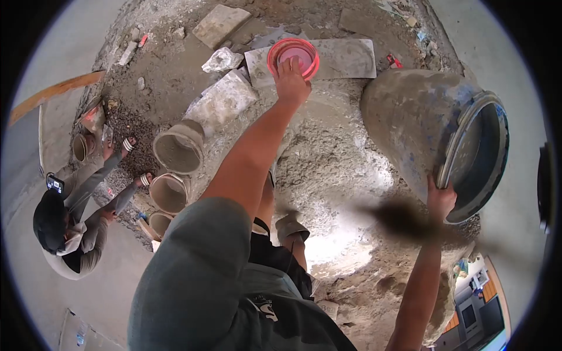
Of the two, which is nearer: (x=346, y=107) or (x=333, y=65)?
(x=333, y=65)

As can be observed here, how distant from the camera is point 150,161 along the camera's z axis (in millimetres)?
1202

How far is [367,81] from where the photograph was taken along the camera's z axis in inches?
26.70

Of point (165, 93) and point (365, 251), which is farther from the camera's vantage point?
point (365, 251)

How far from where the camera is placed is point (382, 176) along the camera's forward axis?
1129 millimetres

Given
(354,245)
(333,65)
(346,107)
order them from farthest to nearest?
(354,245) > (346,107) > (333,65)

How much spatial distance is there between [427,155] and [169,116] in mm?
1366

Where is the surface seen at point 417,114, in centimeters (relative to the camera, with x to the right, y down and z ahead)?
(37.9, -20.1, 34.3)

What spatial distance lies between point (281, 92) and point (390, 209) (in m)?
1.369

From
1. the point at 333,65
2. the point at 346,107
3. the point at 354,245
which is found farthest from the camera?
the point at 354,245

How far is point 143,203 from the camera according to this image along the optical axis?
1456 mm

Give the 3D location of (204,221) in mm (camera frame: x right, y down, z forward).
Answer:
(-69, 31, 161)

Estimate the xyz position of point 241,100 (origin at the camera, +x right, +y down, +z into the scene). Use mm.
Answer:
(-171, -429, 787)

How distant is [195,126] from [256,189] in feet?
2.564

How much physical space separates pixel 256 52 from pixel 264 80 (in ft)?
0.498

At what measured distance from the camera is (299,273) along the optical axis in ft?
1.736

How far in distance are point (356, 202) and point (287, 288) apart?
42.80 inches

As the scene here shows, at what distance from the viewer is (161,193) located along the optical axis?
3.485ft

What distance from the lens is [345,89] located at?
0.772 m

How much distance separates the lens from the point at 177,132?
69.7 centimetres

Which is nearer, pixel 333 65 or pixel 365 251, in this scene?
pixel 333 65

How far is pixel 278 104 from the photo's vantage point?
1.204ft

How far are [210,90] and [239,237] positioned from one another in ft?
2.721
